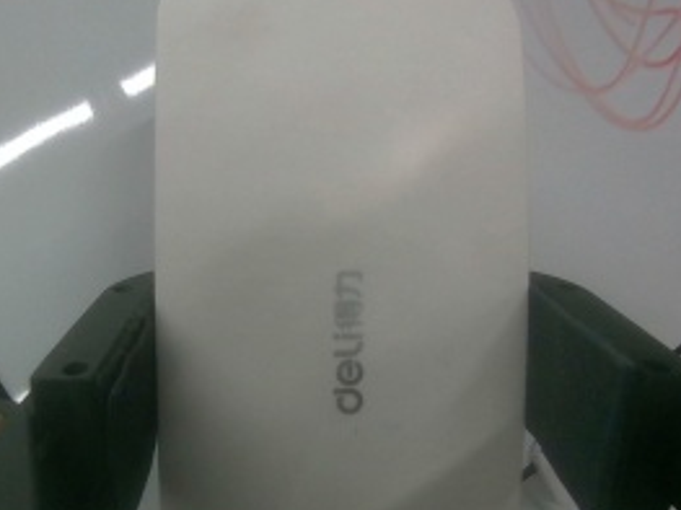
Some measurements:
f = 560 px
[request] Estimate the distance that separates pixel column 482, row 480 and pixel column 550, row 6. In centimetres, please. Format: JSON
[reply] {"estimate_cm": 14.7}
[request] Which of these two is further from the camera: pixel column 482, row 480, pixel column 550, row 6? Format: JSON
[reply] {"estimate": "pixel column 550, row 6"}
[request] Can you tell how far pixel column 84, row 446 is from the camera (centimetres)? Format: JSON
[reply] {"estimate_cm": 6.5}
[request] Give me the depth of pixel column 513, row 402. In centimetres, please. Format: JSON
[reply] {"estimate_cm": 9.3}
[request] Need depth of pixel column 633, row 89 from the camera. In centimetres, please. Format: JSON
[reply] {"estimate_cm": 19.1}
